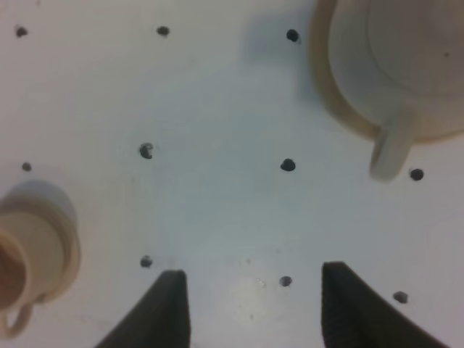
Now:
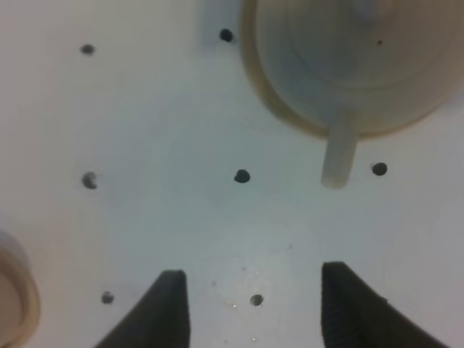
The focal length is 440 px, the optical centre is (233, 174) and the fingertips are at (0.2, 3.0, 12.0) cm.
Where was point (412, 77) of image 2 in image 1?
out of view
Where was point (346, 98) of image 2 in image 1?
[408, 101]
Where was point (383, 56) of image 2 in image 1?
[448, 67]
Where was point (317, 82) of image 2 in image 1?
[384, 82]
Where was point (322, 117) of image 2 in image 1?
[383, 115]
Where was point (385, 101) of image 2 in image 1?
[443, 108]
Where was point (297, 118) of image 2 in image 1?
[352, 116]
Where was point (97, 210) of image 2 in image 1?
[148, 179]
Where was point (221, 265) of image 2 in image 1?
[256, 245]
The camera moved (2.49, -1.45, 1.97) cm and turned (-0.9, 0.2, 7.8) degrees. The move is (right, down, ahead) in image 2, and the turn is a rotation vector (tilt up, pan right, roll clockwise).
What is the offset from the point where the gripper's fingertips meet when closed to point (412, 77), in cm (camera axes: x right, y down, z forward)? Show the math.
In image 1: out of view, so can't triangulate
Depth ≈ 15.3 cm
Right of the camera = (x − centre x) × depth / focal length = (412 − 233) × 15.3 / 440 = 6.2 cm
Down from the camera = (y − centre y) × depth / focal length = (77 − 174) × 15.3 / 440 = -3.4 cm
From the fingertips = (right, down, depth) − fingertips = (6.2, -3.4, 15.3) − (0.2, 3.0, 12.0) = (6.0, -6.4, 3.3) cm
Between the fingers? no
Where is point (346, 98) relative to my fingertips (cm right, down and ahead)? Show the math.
In image 1: (408, 101)
Lens distortion: small
Without the rotation = (408, 101) rotated by (0.9, -0.2, -7.8) degrees = (395, 71)
Disparity in x = 395 − 346 = 49 px
Pixels from centre = 395 − 233 = 162 px
Depth = (focal length × move right − pixels from centre × move ahead) / disparity = (440 × 2.49 − 162 × 1.97) / 49 = (1095.6 − 319.14) / 49 = 776.46 / 49 = 15.8 cm
Right of the camera = (x − centre x) × depth / focal length = (346 − 233) × 15.8 / 440 = 4.1 cm
Down from the camera = (y − centre y) × depth / focal length = (98 − 174) × 15.8 / 440 = -2.7 cm
From the fingertips = (right, down, depth) − fingertips = (4.1, -2.7, 15.8) − (0.2, 3.0, 12.0) = (3.9, -5.7, 3.8) cm
Between the fingers? no
